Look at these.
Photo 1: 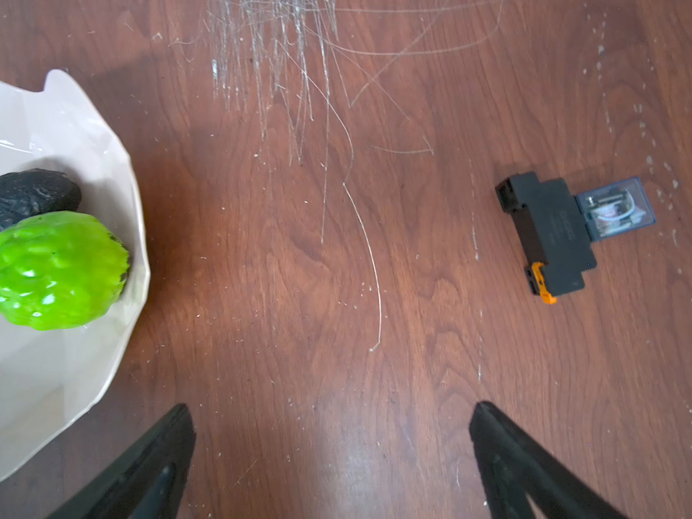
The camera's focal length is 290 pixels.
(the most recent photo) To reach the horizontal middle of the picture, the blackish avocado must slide right.
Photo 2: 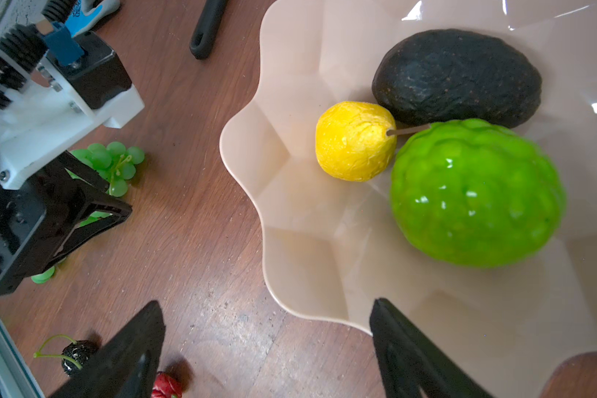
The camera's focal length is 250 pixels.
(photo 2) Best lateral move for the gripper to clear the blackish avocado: left.
